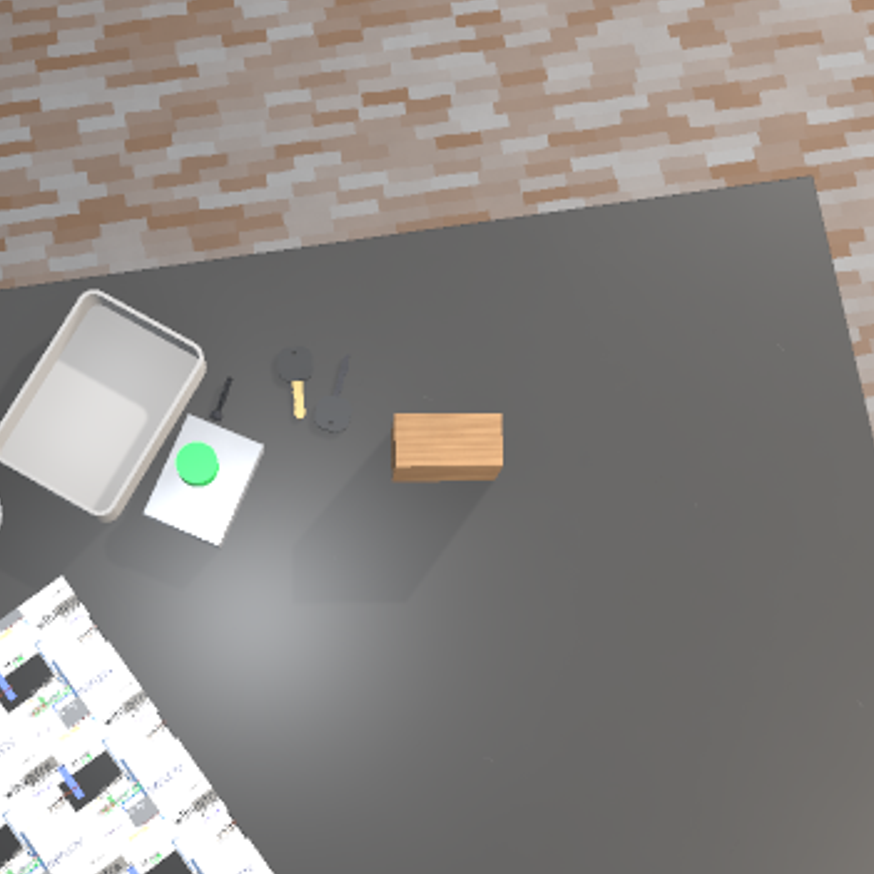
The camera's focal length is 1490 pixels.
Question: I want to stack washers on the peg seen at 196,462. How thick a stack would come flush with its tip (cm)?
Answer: 1.6

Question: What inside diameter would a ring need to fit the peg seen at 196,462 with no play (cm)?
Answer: 3.0

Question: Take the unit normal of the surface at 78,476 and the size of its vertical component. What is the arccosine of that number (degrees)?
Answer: 0

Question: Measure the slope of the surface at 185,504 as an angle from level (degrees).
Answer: 0

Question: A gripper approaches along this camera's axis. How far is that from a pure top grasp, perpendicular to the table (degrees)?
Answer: 14

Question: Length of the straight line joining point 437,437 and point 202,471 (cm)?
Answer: 16.7

